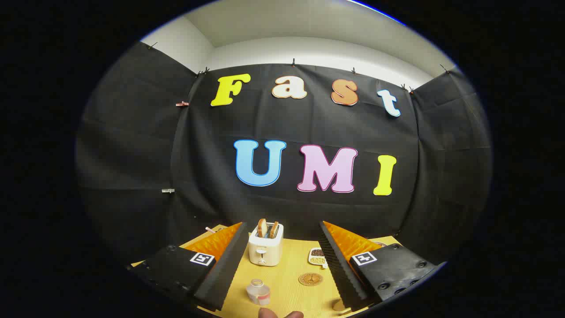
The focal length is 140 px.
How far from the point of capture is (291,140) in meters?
0.811

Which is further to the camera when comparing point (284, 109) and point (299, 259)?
point (284, 109)

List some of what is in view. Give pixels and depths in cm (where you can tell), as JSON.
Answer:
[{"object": "pale ceiling", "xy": [309, 26]}, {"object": "round brown coaster", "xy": [310, 279]}, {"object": "wooden counter", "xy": [287, 287]}, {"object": "white toaster", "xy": [265, 250], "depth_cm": 41.8}, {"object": "small clear bottle", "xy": [257, 291]}]

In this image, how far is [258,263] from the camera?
0.417m

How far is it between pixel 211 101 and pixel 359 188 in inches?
47.09

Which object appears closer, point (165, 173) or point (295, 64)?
point (165, 173)

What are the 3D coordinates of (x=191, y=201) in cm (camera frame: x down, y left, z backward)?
(28.1, 64.3, -79.4)

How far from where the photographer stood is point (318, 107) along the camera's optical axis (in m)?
0.822

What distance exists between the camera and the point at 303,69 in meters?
0.848

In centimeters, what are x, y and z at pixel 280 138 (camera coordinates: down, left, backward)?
(-17.2, 4.1, -81.2)

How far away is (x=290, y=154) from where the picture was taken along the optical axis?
2.644 feet

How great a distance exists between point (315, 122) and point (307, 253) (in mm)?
796

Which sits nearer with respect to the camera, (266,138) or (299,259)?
(299,259)

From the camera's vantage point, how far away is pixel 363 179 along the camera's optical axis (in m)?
0.791

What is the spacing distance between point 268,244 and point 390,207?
85.8cm

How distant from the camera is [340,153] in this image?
0.799m

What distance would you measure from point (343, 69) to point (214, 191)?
1409mm

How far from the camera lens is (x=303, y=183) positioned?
2.598 ft
